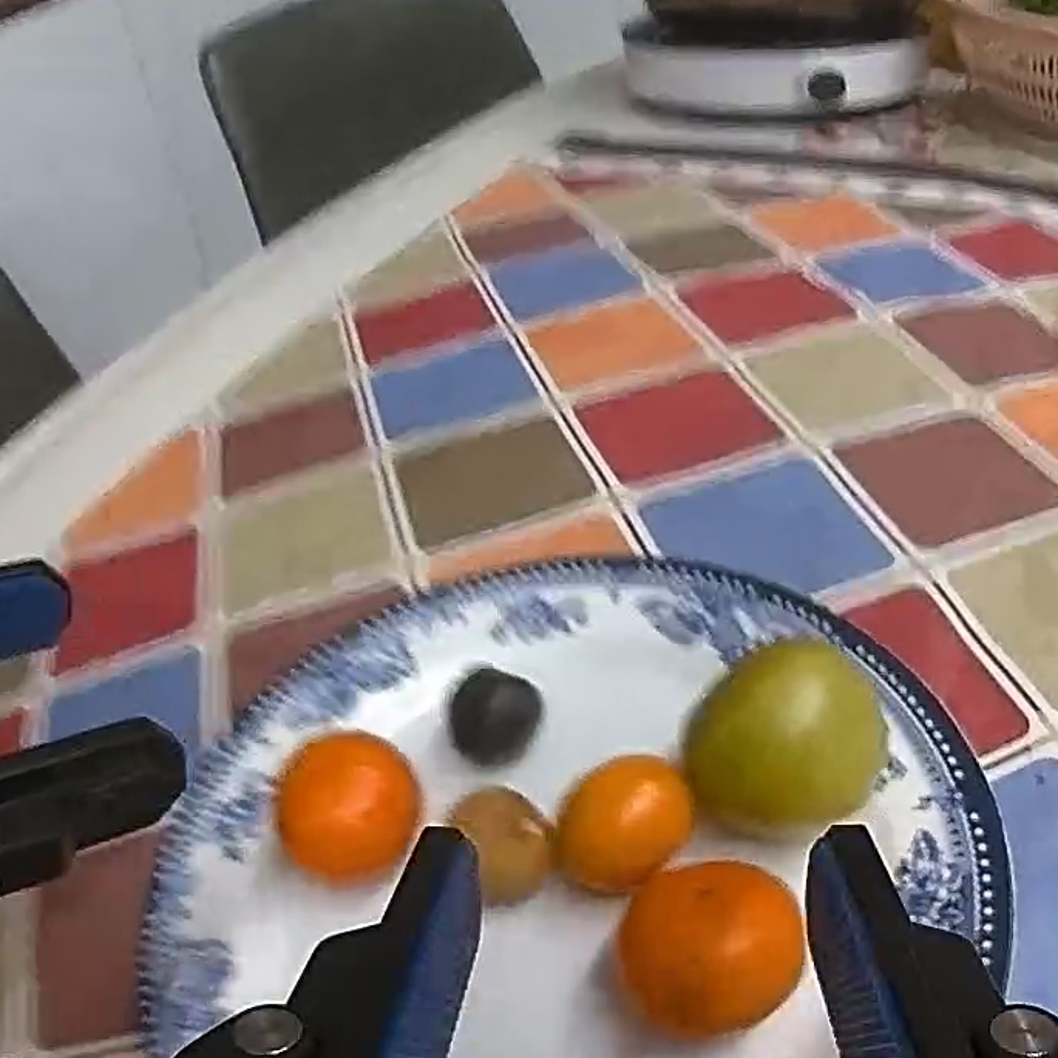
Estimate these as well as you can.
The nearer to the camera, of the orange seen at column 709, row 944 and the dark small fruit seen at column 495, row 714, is the orange.
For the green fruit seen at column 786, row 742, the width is 1.9 inches.
